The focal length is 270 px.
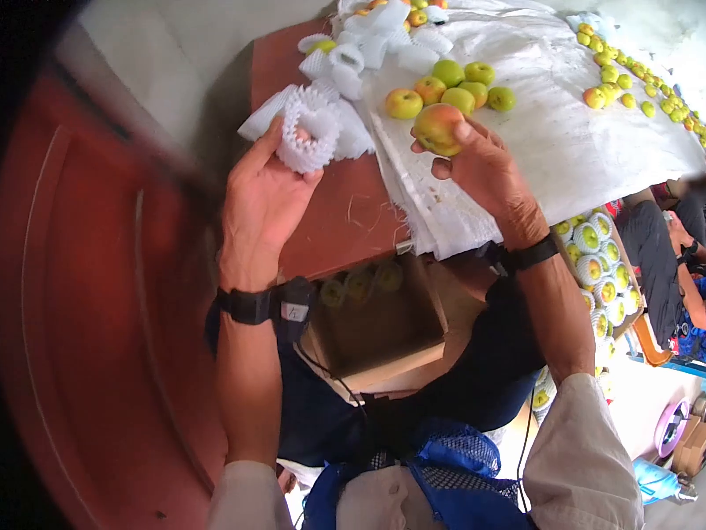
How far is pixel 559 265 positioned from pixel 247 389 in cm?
39.8

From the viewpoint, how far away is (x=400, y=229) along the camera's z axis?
1.353ft

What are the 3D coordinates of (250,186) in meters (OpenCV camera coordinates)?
(-0.096, -0.071, 0.231)

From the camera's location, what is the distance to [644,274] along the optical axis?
0.439 m

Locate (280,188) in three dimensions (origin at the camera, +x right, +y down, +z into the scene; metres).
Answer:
(-0.078, -0.079, 0.270)

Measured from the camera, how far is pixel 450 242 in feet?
1.243

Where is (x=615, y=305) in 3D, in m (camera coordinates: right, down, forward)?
(0.706, 0.106, 0.468)

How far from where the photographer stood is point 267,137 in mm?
220

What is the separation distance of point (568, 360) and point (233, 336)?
0.403 m

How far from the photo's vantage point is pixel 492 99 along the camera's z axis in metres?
0.411

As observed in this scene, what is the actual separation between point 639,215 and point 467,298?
1.880 feet

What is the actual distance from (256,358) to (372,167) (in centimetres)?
33.8

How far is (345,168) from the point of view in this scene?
1.447 feet

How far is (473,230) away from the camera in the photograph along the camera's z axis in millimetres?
381

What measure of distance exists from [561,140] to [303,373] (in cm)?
73.9

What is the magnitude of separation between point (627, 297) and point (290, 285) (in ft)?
2.793

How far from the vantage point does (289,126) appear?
0.682ft

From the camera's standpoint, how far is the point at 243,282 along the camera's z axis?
25.1 centimetres
